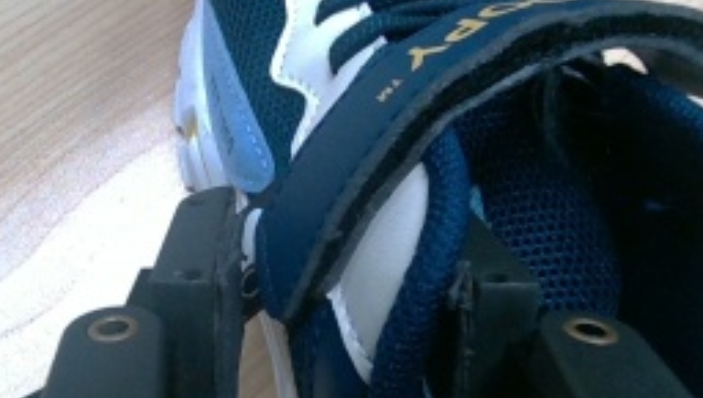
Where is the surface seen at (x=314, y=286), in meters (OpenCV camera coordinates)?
(-0.005, 0.012, 0.078)

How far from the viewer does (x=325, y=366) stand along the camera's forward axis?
80 mm

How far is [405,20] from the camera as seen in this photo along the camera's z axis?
104 millimetres

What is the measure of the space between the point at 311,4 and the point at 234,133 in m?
0.028

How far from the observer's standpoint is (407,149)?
0.073 metres

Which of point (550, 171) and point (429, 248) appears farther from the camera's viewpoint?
point (550, 171)

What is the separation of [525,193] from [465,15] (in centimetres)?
3.2

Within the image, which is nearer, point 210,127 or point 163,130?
point 210,127

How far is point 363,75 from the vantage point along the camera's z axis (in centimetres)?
8.7

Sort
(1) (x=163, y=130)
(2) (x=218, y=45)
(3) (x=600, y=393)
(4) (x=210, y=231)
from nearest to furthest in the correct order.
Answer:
(3) (x=600, y=393), (4) (x=210, y=231), (2) (x=218, y=45), (1) (x=163, y=130)

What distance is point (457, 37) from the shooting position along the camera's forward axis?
7.7 centimetres

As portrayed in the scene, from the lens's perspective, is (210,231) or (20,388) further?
(20,388)

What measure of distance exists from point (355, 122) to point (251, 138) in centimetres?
3.5

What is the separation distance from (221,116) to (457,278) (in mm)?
62

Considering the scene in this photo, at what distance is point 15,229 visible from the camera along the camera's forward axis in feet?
0.488

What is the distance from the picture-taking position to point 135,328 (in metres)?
0.072

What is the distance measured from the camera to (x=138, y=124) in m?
0.165

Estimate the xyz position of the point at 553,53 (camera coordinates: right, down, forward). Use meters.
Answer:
(0.023, -0.017, 0.074)

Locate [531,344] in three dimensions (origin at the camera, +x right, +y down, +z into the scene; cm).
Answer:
(2.2, 1.9, 7.7)

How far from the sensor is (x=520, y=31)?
71 millimetres

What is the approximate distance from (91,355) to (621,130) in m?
0.081

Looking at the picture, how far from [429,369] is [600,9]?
4.9 cm

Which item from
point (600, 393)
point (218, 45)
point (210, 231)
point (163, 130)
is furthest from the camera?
point (163, 130)
